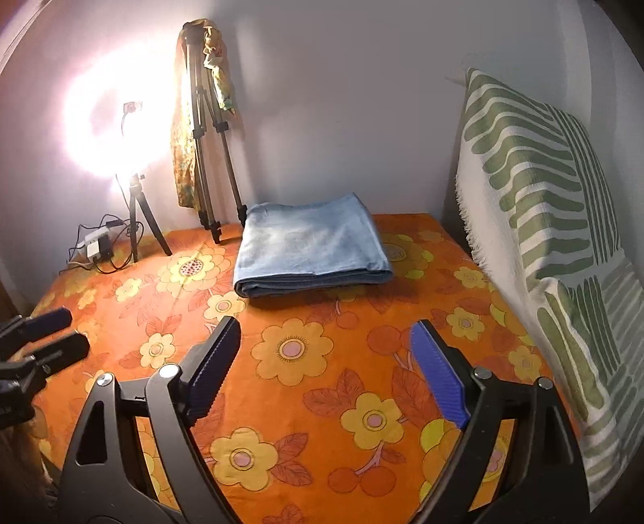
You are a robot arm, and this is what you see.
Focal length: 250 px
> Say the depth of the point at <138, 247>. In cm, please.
54.1 cm
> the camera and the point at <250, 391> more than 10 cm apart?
yes
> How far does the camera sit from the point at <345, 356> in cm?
30.2 cm
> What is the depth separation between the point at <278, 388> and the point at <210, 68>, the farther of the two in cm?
7.2 cm
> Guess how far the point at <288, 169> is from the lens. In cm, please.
54.0 cm
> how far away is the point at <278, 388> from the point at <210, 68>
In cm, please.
54.1 cm
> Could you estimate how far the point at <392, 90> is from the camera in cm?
44.3 cm
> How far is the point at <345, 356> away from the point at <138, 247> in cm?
60.2 cm
